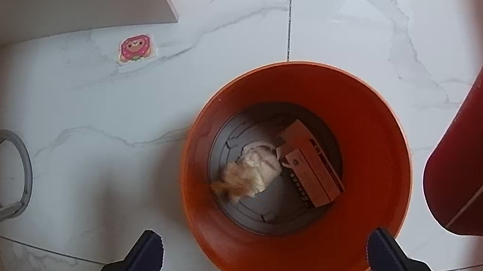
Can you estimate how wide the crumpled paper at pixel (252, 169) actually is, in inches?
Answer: I'd say 2.8 in.
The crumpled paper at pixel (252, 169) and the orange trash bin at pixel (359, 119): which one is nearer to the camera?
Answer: the orange trash bin
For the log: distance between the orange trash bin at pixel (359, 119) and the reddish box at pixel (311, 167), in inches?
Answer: Approximately 6.1 in.
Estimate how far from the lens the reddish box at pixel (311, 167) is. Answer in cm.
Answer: 46.5 cm, roughly.
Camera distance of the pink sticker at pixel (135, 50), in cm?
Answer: Roughly 50.7 cm from the viewpoint.
